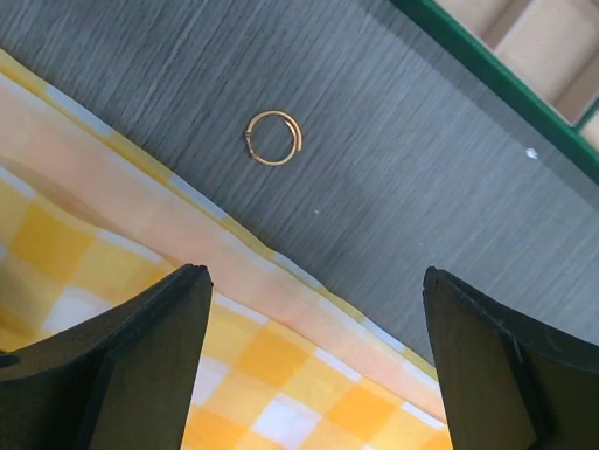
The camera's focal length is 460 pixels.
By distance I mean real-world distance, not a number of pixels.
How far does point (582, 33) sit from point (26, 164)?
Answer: Best guess: 8.6 inches.
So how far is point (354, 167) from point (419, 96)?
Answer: ~1.5 inches
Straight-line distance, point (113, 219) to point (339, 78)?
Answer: It's about 4.1 inches.
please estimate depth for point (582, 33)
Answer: That's 6.7 inches.
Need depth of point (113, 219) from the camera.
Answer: About 7.2 inches from the camera.
